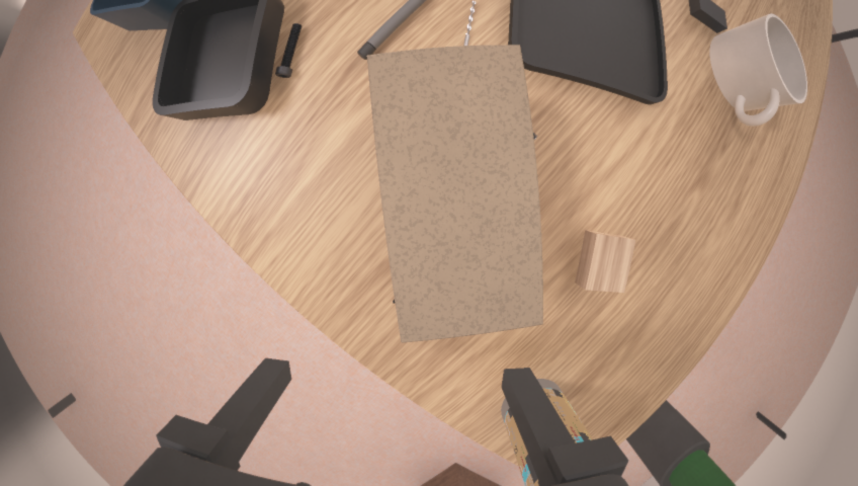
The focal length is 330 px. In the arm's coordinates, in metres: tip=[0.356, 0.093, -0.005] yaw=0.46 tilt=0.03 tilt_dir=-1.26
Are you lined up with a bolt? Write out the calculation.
Bolt: at (289, 53)
Going straight down, the gripper lands at: (404, 305)
Error right in the image ~ -0.088 m
Error up in the image ~ 0.182 m
Image right, in the arm's axes = (cos(yaw), sin(yaw)) = (cos(0.46), sin(0.46)) = (0.896, 0.444)
Image up, in the arm's axes = (-sin(yaw), cos(yaw)) = (-0.444, 0.896)
Move = error right * image right + error up * image up = -0.088 * (0.896, 0.444) + 0.182 * (-0.444, 0.896) = (-0.160, 0.124) m
Target = tip + move = (0.356, 0.093) + (-0.160, 0.124) = (0.196, 0.217) m
Distance to move = sqrt((-0.160)**2 + 0.124**2) = 0.202 m
Lined up (within 0.02 m)? 0.202 >= 0.02, so no
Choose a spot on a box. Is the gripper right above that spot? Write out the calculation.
Box: at (458, 189)
Going straight down, the gripper lands at: (404, 305)
Error right in the image ~ 0.027 m
Error up in the image ~ 0.083 m
Image right, in the arm's axes = (cos(yaw), sin(yaw)) = (cos(0.46), sin(0.46)) = (0.896, 0.444)
Image up, in the arm's axes = (-sin(yaw), cos(yaw)) = (-0.444, 0.896)
Move = error right * image right + error up * image up = 0.027 * (0.896, 0.444) + 0.083 * (-0.444, 0.896) = (-0.013, 0.086) m
Target = tip + move = (0.356, 0.093) + (-0.013, 0.086) = (0.343, 0.179) m
Distance to move = sqrt((-0.013)**2 + 0.086**2) = 0.087 m
Lined up (within 0.02 m)? 0.087 >= 0.02, so no
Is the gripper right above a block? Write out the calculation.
Block: at (604, 261)
Going straight down, the gripper lands at: (404, 305)
Error right in the image ~ 0.145 m
Error up in the image ~ 0.038 m
Image right, in the arm's axes = (cos(yaw), sin(yaw)) = (cos(0.46), sin(0.46)) = (0.896, 0.444)
Image up, in the arm's axes = (-sin(yaw), cos(yaw)) = (-0.444, 0.896)
Move = error right * image right + error up * image up = 0.145 * (0.896, 0.444) + 0.038 * (-0.444, 0.896) = (0.113, 0.098) m
Target = tip + move = (0.356, 0.093) + (0.113, 0.098) = (0.469, 0.191) m
Distance to move = sqrt(0.113**2 + 0.098**2) = 0.150 m
Lined up (within 0.02 m)? 0.150 >= 0.02, so no
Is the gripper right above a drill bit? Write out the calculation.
Drill bit: at (468, 25)
Going straight down, the gripper lands at: (404, 305)
Error right in the image ~ 0.040 m
Error up in the image ~ 0.205 m
Image right, in the arm's axes = (cos(yaw), sin(yaw)) = (cos(0.46), sin(0.46)) = (0.896, 0.444)
Image up, in the arm's axes = (-sin(yaw), cos(yaw)) = (-0.444, 0.896)
Move = error right * image right + error up * image up = 0.040 * (0.896, 0.444) + 0.205 * (-0.444, 0.896) = (-0.055, 0.201) m
Target = tip + move = (0.356, 0.093) + (-0.055, 0.201) = (0.301, 0.294) m
Distance to move = sqrt((-0.055)**2 + 0.201**2) = 0.208 m
Lined up (within 0.02 m)? 0.208 >= 0.02, so no
